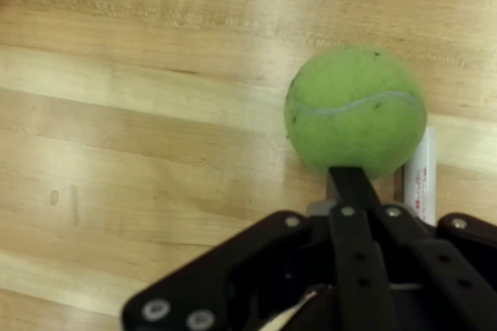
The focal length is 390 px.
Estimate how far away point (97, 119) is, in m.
0.238
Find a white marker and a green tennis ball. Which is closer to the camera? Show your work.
White marker: at (421, 165), depth ≈ 19.7 cm
Green tennis ball: at (355, 117), depth ≈ 14.4 cm
Depths: 14.4 < 19.7
Closer: green tennis ball
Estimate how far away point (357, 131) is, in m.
0.146
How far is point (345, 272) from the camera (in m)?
0.090
